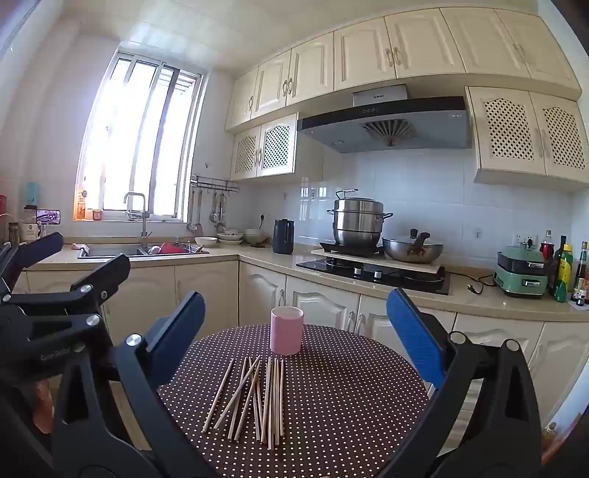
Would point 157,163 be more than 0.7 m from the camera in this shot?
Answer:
Yes
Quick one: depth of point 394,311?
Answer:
0.10 m
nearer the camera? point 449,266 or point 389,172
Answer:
Point 449,266
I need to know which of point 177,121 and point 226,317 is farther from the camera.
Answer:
Point 177,121
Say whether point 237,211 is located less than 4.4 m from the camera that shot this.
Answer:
Yes
